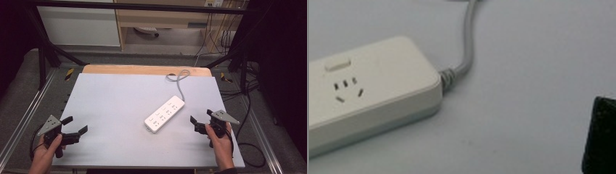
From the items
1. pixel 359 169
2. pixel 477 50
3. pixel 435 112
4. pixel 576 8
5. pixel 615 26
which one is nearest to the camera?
pixel 359 169

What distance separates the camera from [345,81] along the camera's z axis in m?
0.218

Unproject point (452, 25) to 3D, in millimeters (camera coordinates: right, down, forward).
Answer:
(-11, -58, 325)

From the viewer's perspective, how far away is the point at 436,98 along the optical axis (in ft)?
0.731

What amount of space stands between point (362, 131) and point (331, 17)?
0.612ft

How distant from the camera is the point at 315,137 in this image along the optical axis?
7.52 inches

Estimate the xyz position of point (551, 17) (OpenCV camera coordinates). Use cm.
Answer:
(8.0, -6.4, 33.1)

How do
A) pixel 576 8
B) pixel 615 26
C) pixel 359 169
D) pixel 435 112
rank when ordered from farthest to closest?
pixel 576 8 → pixel 615 26 → pixel 435 112 → pixel 359 169

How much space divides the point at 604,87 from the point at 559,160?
0.077 m

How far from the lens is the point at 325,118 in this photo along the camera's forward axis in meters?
0.191

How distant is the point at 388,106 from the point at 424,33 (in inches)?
4.97

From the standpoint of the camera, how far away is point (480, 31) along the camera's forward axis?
1.035ft

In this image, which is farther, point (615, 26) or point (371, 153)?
point (615, 26)

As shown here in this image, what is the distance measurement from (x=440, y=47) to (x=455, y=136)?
0.339ft

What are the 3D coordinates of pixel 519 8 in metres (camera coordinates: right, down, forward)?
(0.053, -0.077, 0.347)

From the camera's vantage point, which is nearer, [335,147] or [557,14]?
[335,147]

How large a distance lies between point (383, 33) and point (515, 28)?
0.399ft

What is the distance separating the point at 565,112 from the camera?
23.7 centimetres

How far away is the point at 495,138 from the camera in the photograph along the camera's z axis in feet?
0.714

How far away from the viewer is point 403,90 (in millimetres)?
211

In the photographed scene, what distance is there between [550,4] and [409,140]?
215 millimetres

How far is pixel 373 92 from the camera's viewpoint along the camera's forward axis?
0.688ft
